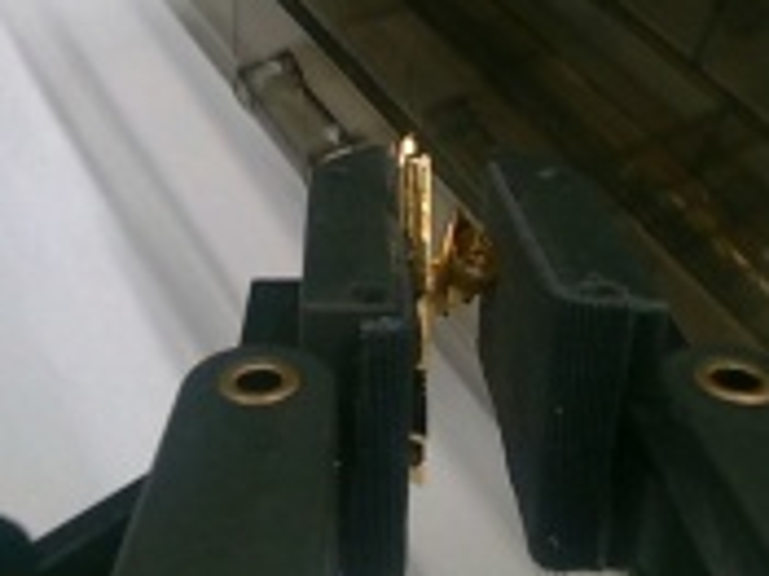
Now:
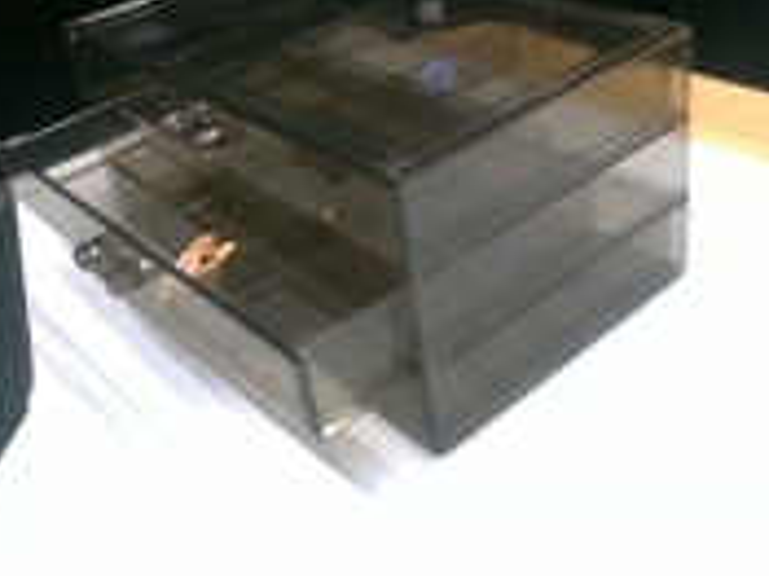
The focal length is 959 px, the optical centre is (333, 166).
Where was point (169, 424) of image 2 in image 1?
hidden
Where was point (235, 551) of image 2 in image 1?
out of view
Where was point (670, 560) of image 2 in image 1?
out of view
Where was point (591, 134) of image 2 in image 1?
out of view
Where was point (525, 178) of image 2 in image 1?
out of view
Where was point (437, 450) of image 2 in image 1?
out of view
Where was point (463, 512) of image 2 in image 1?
out of view
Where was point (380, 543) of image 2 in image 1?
out of view
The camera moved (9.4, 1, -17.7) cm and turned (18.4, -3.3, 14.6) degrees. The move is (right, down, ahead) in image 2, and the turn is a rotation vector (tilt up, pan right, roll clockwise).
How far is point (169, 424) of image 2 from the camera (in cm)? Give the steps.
Same point in image 1: hidden, so can't triangulate
Depth ≈ 34.5 cm
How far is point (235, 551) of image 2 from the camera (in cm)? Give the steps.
Same point in image 1: out of view, so can't triangulate
Depth ≈ 29.1 cm
